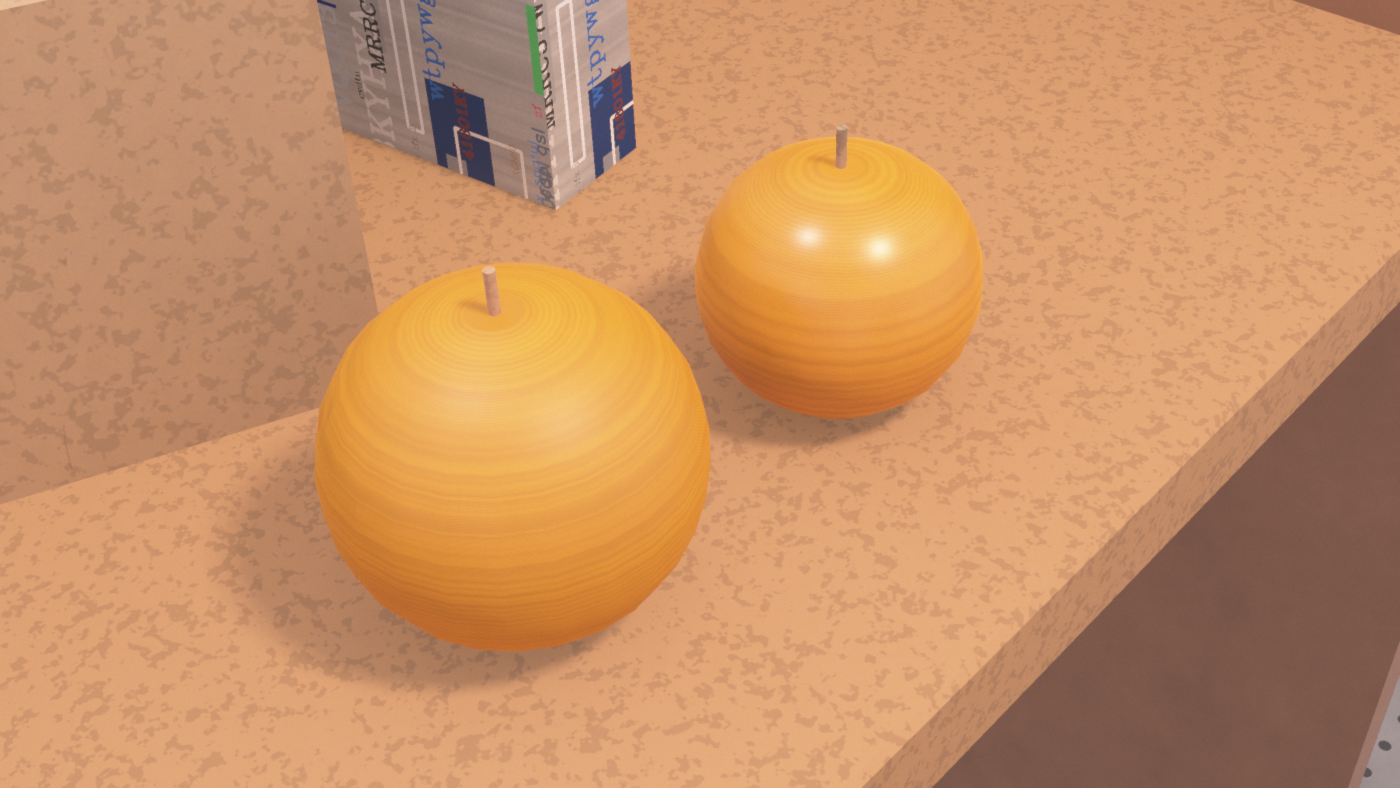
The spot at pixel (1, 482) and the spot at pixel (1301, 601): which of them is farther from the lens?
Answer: The spot at pixel (1301, 601)
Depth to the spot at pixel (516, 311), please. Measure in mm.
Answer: Approximately 328 mm
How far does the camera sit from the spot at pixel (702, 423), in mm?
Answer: Approximately 345 mm
